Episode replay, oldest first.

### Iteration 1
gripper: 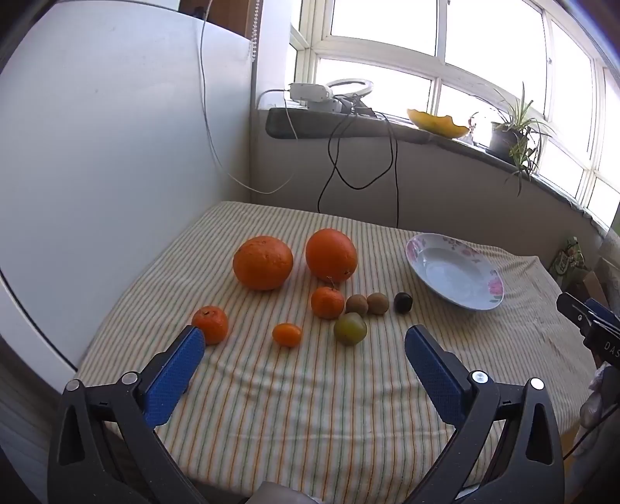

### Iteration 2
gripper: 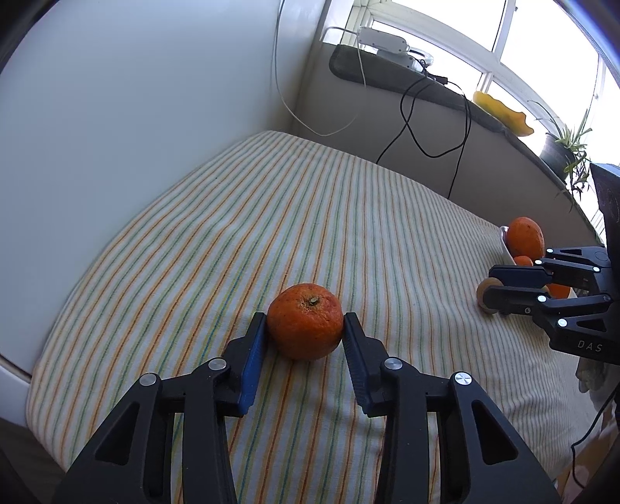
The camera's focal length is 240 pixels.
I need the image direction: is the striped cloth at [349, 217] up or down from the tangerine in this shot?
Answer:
up
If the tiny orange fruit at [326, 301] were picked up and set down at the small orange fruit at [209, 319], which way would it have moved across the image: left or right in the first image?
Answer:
left
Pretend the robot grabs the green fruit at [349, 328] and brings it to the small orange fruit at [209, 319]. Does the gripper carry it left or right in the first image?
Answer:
left
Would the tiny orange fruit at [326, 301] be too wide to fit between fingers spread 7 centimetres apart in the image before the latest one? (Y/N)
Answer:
N
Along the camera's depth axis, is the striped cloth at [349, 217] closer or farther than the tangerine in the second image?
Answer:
farther
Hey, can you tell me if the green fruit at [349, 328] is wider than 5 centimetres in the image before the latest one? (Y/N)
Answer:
N
